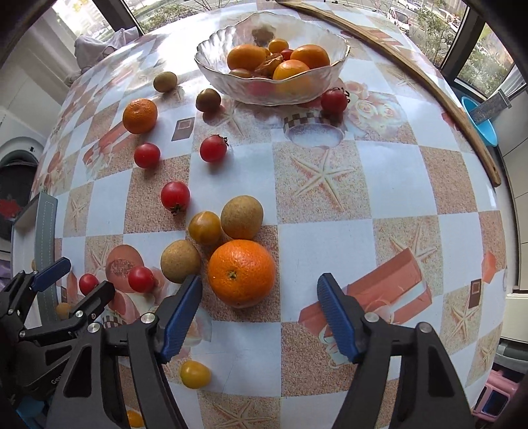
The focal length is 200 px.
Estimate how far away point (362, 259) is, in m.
0.120
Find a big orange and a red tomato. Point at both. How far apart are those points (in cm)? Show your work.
Big orange: pixel (241, 273), depth ~ 9.8 cm
Red tomato: pixel (175, 195), depth ~ 12.7 cm
Offset across the image ~ 6.4 cm
Depth offset = 12.7 - 9.8 = 2.9 cm
Distance = sqrt(offset across the image**2 + depth offset**2) = sqrt(6.4**2 + 2.9**2) = 7.0 cm
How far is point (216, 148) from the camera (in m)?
0.134
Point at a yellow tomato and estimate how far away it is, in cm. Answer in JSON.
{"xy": [195, 374], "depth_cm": 10.4}
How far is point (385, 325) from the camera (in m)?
0.063
